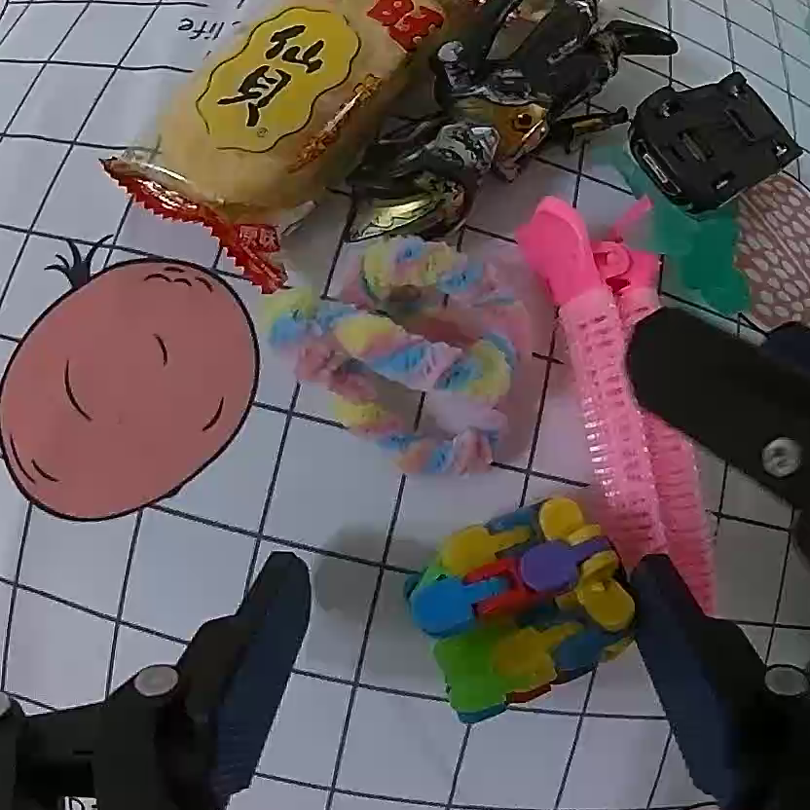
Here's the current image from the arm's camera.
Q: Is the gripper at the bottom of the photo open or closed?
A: It is open.
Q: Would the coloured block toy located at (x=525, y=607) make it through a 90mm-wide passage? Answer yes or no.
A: yes
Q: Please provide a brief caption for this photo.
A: Robot gripper above assorted small items on a grid-patterned surface
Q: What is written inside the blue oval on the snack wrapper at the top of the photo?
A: The oval on the wrapper is yellow rather than blue, and it contains dark Chinese characters.
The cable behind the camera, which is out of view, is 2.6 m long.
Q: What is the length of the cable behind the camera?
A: The cable behind the camera is 2.6 m long.
